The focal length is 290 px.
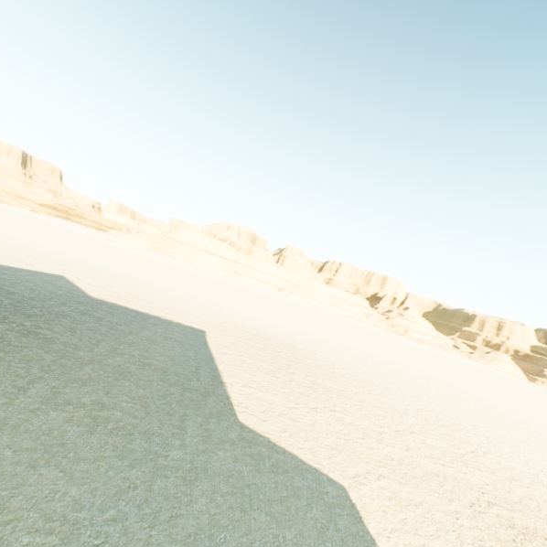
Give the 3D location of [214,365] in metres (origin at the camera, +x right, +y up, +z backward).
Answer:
(-2.48, -3.92, -12.22)

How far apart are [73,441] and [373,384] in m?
16.7

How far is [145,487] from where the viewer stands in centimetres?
513

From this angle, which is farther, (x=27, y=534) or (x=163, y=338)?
(x=163, y=338)

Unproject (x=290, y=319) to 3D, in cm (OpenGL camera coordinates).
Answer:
(215, -606, -3733)

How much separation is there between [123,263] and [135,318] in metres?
24.2

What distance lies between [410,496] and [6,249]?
27744 millimetres

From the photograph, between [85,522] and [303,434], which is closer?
[85,522]

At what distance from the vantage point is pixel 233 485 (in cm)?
589

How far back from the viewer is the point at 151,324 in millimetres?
14967

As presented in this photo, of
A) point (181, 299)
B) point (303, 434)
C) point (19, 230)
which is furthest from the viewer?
point (19, 230)

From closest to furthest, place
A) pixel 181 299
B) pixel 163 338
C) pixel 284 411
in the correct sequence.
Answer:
pixel 284 411
pixel 163 338
pixel 181 299

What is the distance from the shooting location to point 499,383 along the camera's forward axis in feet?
157

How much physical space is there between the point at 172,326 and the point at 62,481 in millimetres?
11459

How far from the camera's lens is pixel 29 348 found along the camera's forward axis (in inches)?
335

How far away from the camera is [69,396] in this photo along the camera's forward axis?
6.92m

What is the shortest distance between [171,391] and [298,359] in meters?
10.7

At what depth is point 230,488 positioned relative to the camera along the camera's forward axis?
5772 millimetres

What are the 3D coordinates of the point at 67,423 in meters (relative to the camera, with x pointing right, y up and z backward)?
(-4.31, -3.15, -6.03)

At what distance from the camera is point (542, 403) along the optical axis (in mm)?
39968

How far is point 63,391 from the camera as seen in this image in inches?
277

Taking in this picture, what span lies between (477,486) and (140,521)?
10509mm

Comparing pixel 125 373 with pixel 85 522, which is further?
pixel 125 373
